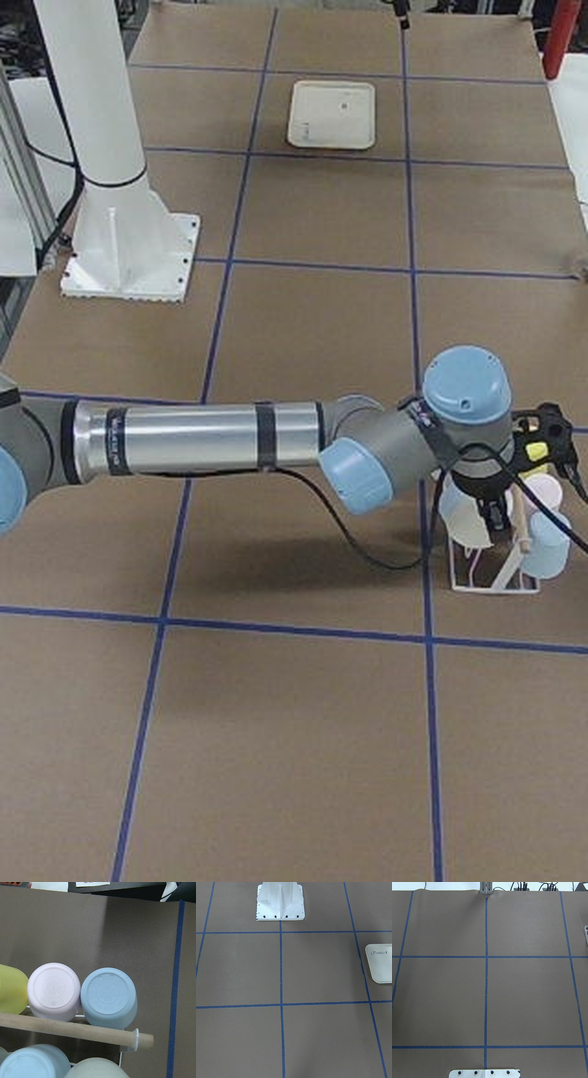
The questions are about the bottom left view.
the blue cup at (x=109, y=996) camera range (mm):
224
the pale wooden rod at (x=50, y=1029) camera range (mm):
198
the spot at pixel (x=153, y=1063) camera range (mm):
352
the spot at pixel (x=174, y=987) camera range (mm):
395
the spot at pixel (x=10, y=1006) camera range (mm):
261
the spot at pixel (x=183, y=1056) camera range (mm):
356
